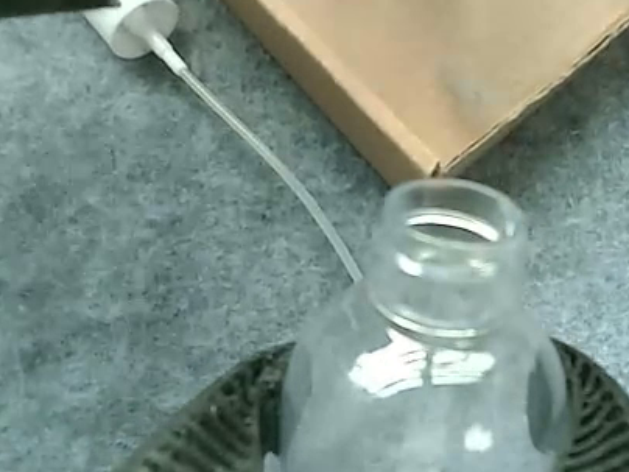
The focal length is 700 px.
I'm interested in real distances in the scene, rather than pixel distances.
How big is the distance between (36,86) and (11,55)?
13 mm

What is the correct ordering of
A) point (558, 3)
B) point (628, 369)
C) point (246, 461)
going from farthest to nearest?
point (558, 3) → point (628, 369) → point (246, 461)

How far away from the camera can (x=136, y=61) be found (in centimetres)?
22.7

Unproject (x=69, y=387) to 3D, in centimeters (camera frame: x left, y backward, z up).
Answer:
(6.9, -21.0, -4.3)

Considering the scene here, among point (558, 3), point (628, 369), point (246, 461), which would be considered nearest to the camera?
point (246, 461)

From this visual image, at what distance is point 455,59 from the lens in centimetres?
22.2

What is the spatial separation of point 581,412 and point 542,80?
0.475 ft

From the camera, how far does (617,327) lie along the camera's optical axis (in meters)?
0.207

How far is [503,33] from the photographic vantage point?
223 millimetres

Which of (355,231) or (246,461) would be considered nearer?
(246,461)

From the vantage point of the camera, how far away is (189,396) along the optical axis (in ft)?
0.684

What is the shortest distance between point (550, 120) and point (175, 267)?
12.6cm

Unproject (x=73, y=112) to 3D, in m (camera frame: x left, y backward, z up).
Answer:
(0.072, -0.225, 0.037)

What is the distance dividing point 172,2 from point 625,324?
6.61 inches

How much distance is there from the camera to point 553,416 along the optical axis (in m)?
0.106

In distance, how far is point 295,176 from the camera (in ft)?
0.719

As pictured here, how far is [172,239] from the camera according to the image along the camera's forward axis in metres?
0.217

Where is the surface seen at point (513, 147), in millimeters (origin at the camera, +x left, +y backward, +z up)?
(-63, -219, 28)

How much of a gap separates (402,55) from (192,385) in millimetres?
120

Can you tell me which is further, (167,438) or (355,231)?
(355,231)

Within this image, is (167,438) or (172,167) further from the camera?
(172,167)

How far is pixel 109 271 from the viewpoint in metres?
0.216

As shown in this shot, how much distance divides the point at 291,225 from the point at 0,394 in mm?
94
